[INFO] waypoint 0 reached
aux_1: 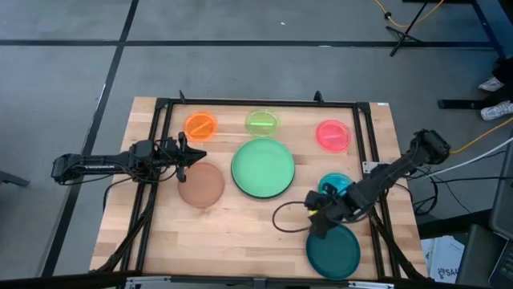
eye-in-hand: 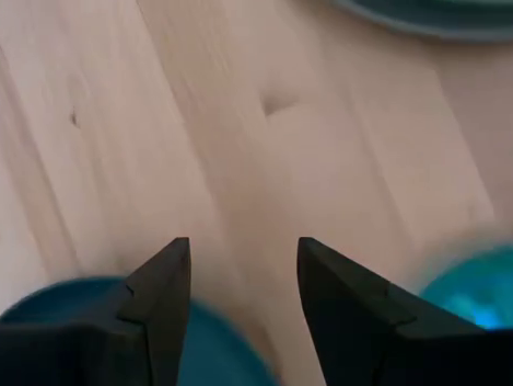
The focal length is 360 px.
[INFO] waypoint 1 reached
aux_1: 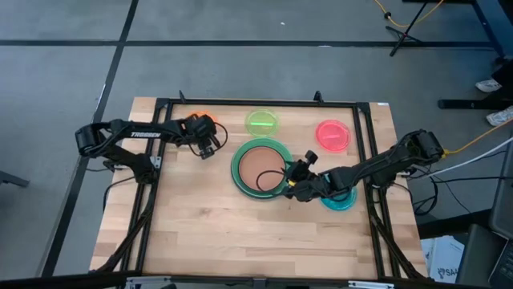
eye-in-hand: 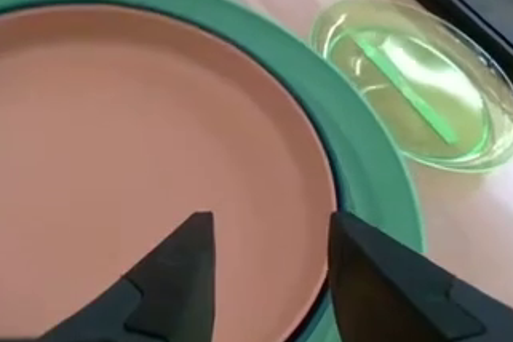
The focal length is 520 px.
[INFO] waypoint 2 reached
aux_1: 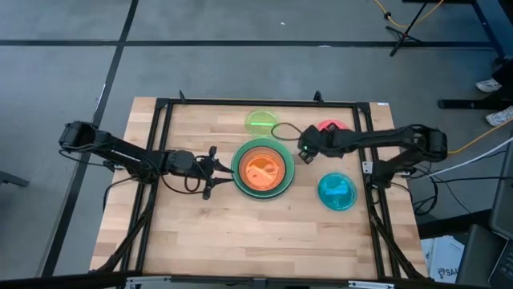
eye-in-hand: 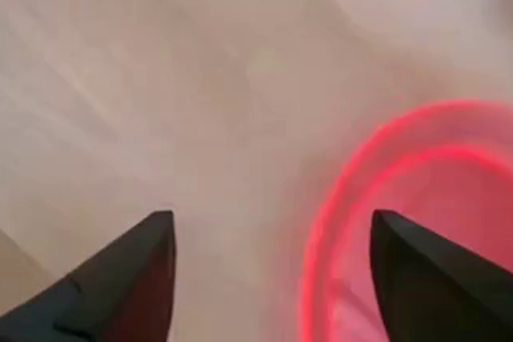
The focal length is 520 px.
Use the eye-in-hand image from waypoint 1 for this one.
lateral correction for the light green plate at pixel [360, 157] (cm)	right 5.6
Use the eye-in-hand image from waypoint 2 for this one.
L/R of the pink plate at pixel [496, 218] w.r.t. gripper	right
